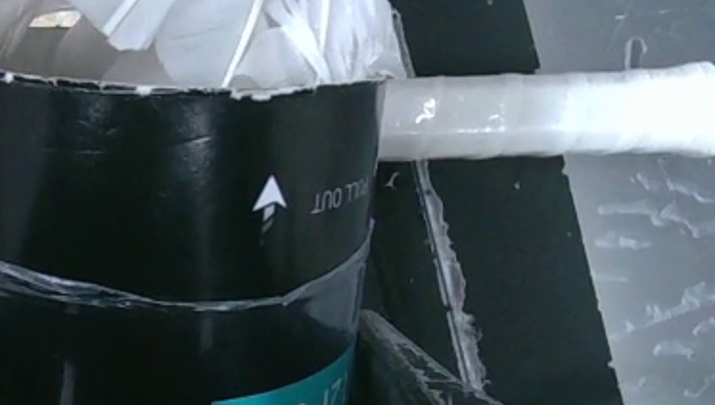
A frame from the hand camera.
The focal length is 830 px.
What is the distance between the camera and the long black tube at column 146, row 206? It's about 87 millimetres away.
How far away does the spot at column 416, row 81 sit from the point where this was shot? Depth: 265 millimetres.
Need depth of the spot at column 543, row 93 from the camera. 271 millimetres from the camera.
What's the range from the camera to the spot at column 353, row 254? Close to 111 millimetres.
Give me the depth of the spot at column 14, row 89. The spot at column 14, row 89 sits about 84 millimetres away.
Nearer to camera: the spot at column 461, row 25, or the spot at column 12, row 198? The spot at column 12, row 198, I think.
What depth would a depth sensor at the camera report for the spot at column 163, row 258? The depth is 89 millimetres.
